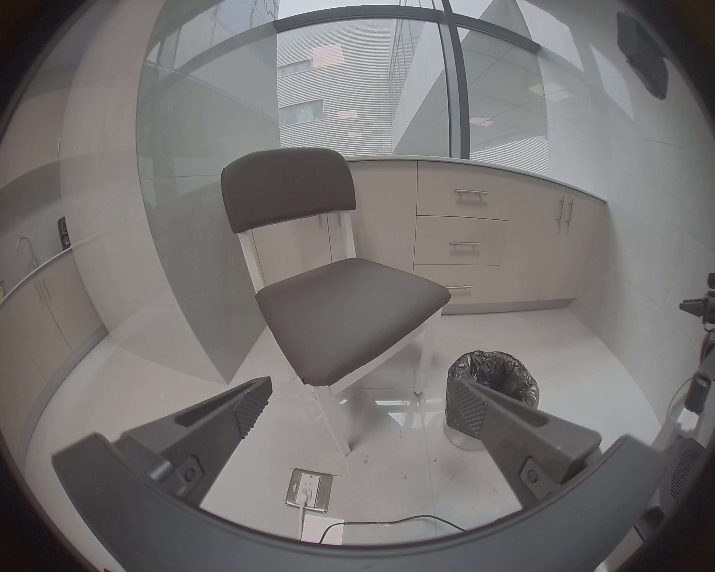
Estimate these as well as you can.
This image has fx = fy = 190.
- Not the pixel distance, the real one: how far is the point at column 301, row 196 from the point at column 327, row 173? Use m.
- About 0.109 m, straight-line.
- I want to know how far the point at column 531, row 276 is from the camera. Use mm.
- Maybe 829 mm.
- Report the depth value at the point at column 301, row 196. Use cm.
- The depth is 49.5 cm.
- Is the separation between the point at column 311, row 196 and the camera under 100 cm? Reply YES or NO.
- YES
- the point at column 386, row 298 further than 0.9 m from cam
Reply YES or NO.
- NO
